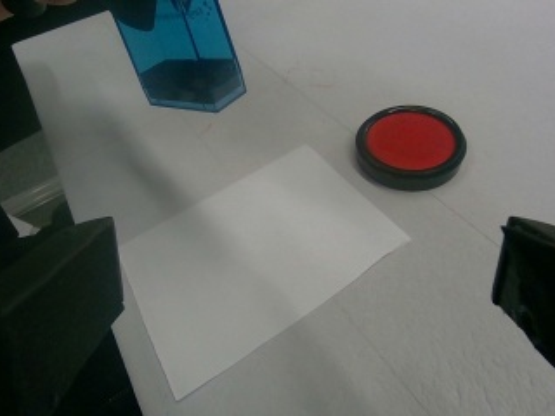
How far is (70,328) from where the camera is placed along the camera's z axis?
0.06m

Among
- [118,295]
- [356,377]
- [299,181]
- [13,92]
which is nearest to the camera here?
[118,295]

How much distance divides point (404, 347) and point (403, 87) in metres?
0.21

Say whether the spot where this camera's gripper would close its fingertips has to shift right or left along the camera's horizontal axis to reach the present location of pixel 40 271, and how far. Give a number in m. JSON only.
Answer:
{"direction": "left", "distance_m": 0.044}

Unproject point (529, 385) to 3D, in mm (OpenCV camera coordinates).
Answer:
(110, 78, 165)

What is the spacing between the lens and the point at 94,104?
33.6 centimetres

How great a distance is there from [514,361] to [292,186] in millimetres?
151

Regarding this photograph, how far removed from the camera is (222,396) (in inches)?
6.99

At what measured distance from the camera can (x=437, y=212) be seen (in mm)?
225

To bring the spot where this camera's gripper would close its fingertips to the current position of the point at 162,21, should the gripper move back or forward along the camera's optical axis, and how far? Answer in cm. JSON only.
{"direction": "forward", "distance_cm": 3.2}

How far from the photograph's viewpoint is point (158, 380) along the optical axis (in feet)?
0.61

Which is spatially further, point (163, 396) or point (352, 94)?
point (352, 94)

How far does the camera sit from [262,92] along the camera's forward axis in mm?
318

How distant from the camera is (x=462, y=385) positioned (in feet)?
0.55

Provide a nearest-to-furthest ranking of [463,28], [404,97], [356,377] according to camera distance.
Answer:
[356,377], [404,97], [463,28]

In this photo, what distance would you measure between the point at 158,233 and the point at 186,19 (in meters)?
0.14

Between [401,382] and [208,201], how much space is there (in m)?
0.15

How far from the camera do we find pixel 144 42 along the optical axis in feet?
0.52

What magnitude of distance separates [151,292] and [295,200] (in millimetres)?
103

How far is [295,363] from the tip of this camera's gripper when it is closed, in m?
0.10

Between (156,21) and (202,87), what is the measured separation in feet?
0.10

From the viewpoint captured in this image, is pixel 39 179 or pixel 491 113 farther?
pixel 39 179

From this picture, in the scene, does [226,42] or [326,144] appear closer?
[226,42]

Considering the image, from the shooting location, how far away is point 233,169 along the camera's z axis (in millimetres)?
267

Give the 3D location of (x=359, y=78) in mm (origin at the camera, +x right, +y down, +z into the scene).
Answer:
(68, -108, 315)

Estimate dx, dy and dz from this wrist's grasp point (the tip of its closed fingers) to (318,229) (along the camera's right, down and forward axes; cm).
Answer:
(1.7, 0.7, 11.5)

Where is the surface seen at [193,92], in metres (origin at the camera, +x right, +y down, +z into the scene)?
(-0.036, -0.049, 0.160)
